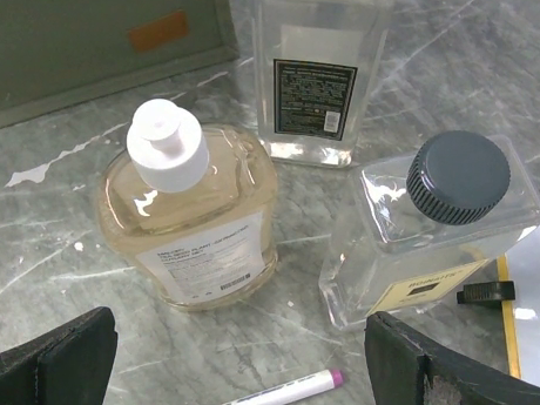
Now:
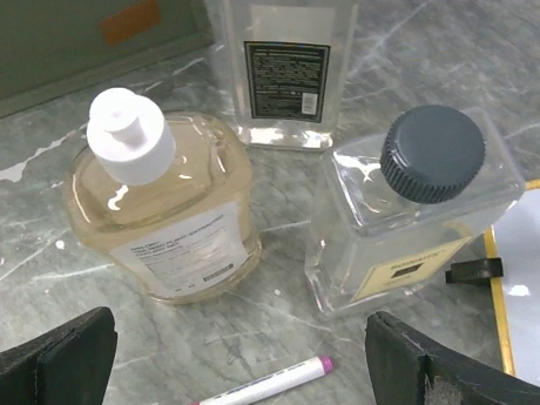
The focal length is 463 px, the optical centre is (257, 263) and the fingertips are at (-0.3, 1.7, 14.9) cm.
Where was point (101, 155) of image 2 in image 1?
[140, 162]
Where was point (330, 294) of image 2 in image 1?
[346, 308]
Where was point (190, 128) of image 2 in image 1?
[222, 140]
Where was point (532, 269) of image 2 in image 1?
out of view
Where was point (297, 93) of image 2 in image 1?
[321, 111]
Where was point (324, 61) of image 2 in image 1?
[350, 82]
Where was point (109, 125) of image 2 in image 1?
[150, 134]
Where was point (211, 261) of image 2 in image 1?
[231, 270]
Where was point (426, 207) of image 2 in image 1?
[449, 228]
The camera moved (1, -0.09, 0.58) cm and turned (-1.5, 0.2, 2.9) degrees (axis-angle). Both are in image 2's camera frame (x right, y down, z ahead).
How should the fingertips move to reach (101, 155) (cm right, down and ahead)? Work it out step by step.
Match in image 1: (140, 162)
Lens distortion: small
Without the rotation = (140, 162) rotated by (1.5, -0.2, -2.9) degrees = (132, 155)
Disparity in x = 132 - 101 = 31 px
Pixels from centre = 132 - 257 = -125 px
Depth = (focal length · move right - pixels from centre · move ahead) / disparity = (463 · 1 - (-125) · 0.58) / 31 = (463 - (-72.5)) / 31 = 535.5 / 31 = 17.3 cm
Right of the camera = (x - centre x) · depth / focal length = (101 - 257) · 17.3 / 463 = -5.8 cm
Down from the camera = (y - centre y) · depth / focal length = (155 - 263) · 17.3 / 463 = -4.0 cm
Offset = (right, down, depth) - fingertips = (-5.8, -4.0, 17.3) - (-0.3, 1.7, 14.9) = (-5.5, -5.7, 2.4) cm
Is that point where the fingertips would close? no
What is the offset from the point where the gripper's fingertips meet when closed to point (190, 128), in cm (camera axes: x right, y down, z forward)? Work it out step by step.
Match in image 1: (222, 140)
Lens distortion: small
Without the rotation = (222, 140) rotated by (1.5, -0.2, -2.9) degrees = (214, 129)
Disparity in x = 214 - 190 = 24 px
Pixels from centre = 214 - 257 = -43 px
Depth = (focal length · move right - pixels from centre · move ahead) / disparity = (463 · 1 - (-43) · 0.58) / 24 = (463 - (-24.94)) / 24 = 487.94 / 24 = 20.3 cm
Right of the camera = (x - centre x) · depth / focal length = (190 - 257) · 20.3 / 463 = -2.9 cm
Down from the camera = (y - centre y) · depth / focal length = (128 - 263) · 20.3 / 463 = -5.9 cm
Offset = (right, down, depth) - fingertips = (-2.9, -5.9, 20.3) - (-0.3, 1.7, 14.9) = (-2.6, -7.6, 5.4) cm
Is that point where the fingertips would close? no
